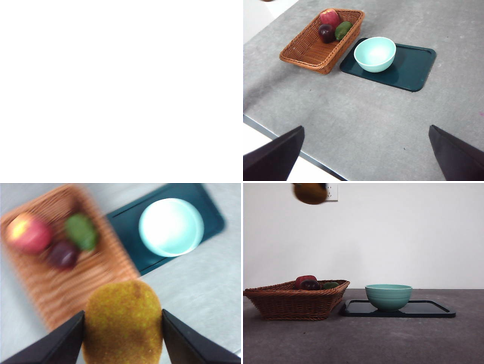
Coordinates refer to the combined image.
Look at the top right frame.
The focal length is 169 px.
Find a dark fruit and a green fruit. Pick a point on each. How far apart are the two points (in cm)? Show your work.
Dark fruit: pixel (326, 33), depth ≈ 57.9 cm
Green fruit: pixel (343, 29), depth ≈ 57.4 cm
Difference across the image ≈ 5.6 cm
Depth difference = 57.9 - 57.4 = 0.5 cm
Straight-line distance = √(difference across the image² + depth difference²) = √(5.6² + 0.5²) = 5.6 cm
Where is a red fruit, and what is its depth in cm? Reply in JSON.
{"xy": [330, 17], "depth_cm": 61.0}
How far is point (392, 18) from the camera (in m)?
0.65
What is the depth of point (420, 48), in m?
0.52
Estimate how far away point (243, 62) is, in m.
0.67
